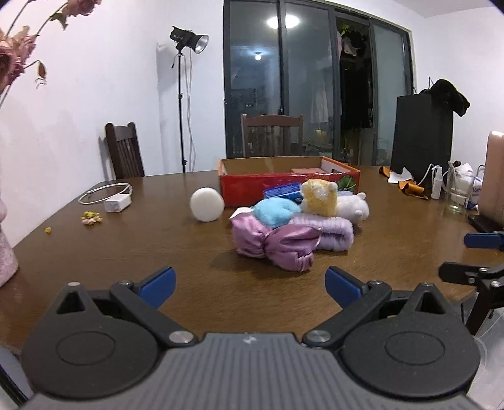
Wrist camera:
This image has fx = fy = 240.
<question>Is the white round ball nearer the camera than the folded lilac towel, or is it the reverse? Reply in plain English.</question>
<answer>the folded lilac towel</answer>
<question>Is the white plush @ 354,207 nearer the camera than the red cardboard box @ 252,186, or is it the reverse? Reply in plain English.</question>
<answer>the white plush</answer>
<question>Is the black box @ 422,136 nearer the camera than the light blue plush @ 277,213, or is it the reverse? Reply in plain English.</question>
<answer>the light blue plush</answer>
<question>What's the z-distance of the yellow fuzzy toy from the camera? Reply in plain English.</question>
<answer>33.5 cm.</answer>
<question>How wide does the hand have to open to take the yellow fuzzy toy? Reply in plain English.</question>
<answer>Best guess: 5.3 cm.</answer>
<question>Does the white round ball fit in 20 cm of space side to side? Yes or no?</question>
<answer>yes</answer>
